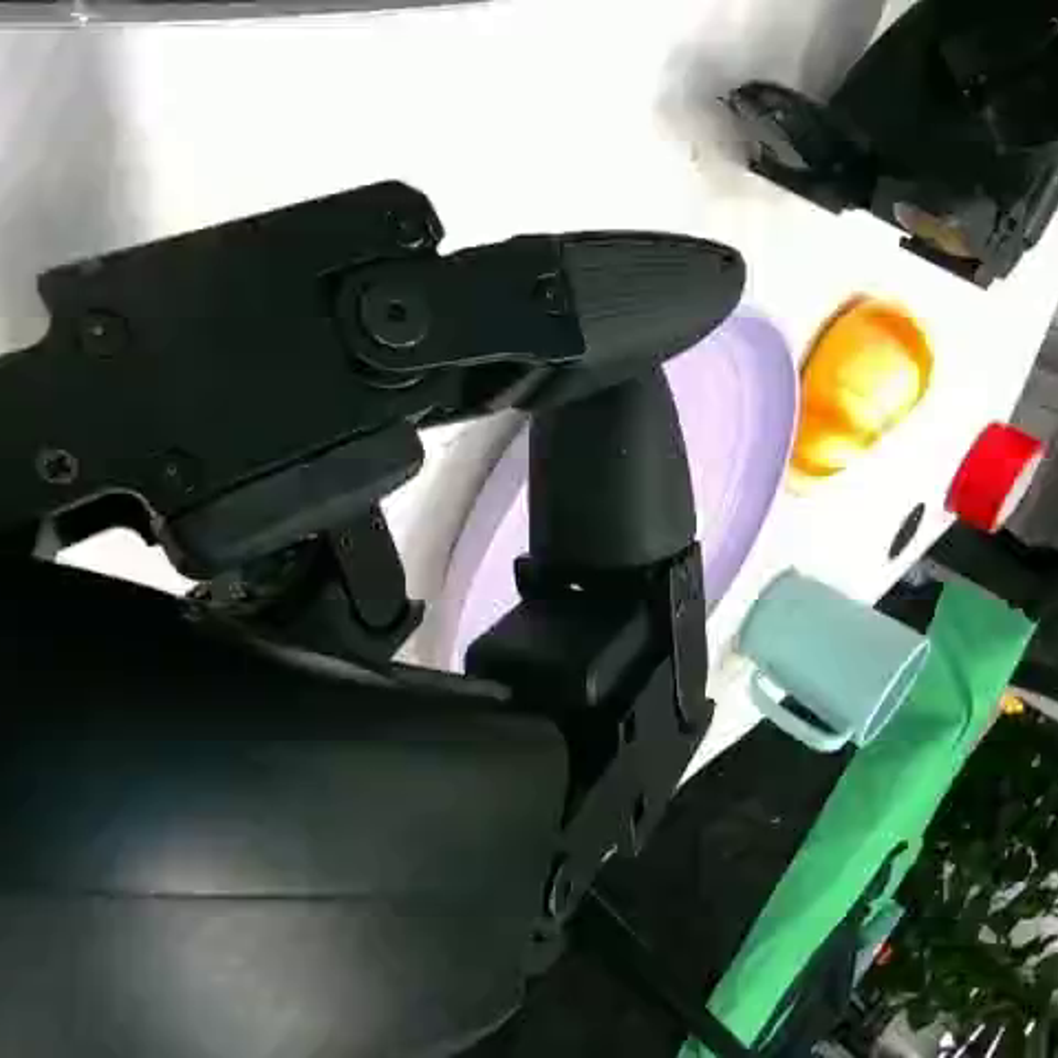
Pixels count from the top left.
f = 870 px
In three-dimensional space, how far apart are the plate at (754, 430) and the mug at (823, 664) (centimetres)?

20 cm

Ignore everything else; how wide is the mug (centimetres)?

12 cm

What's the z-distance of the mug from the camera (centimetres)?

52 cm

